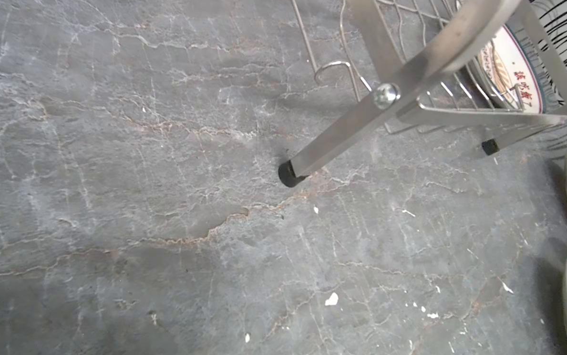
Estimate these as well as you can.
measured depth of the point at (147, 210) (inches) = 6
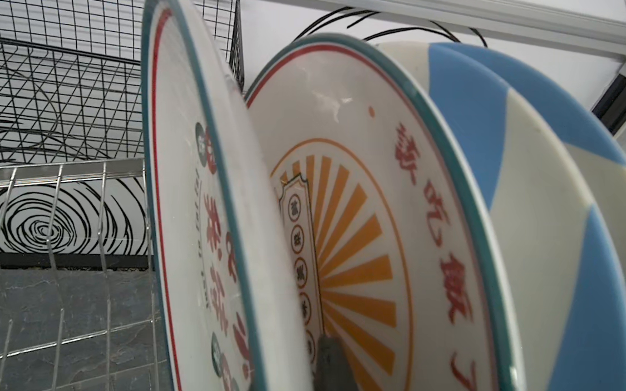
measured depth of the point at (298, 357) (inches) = 3
